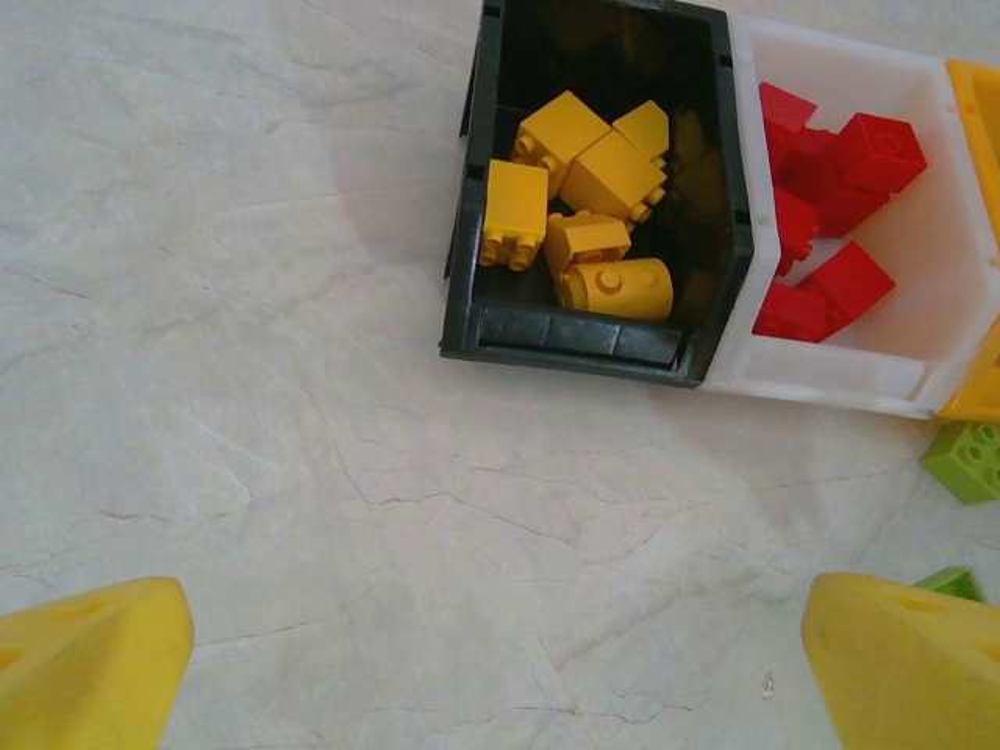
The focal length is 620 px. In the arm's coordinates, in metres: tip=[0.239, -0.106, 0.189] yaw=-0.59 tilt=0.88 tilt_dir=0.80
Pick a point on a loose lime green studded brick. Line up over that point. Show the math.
Loose lime green studded brick: pixel (972, 460)
Spot straight below the gripper: (406, 627)
Gap right in the picture ~ 0.270 m
Gap up in the picture ~ 0.073 m
Picture right, in the arm's axes = (cos(yaw), sin(yaw)) = (cos(-0.59), sin(-0.59)) = (0.831, -0.556)
Picture up, in the arm's axes = (-sin(yaw), cos(yaw)) = (0.556, 0.831)
Move = gap right * picture right + gap up * picture up = 0.270 * (0.831, -0.556) + 0.073 * (0.556, 0.831) = (0.265, -0.089) m
Target = tip + move = (0.239, -0.106) + (0.265, -0.089) = (0.504, -0.195) m
Length of the move = sqrt(0.265**2 + (-0.089)**2) = 0.280 m
Lined up before moving (within 0.02 m)? 0.280 >= 0.02, so no
